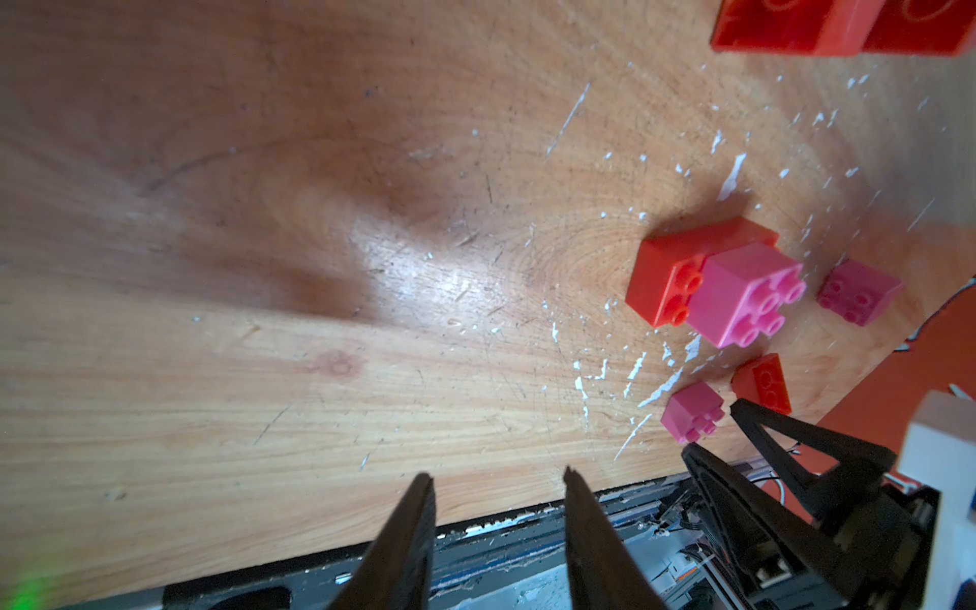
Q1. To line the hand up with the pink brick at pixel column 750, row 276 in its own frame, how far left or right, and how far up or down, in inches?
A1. Right 3.7in, then up 1.5in

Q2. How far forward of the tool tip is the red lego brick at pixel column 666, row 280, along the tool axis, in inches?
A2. Roughly 2.4in

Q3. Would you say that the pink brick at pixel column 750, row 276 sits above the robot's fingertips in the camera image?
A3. Yes

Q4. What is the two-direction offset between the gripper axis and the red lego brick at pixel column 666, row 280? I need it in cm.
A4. Right 6.8cm, then up 3.2cm

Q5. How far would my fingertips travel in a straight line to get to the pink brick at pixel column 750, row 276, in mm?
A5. Roughly 114mm

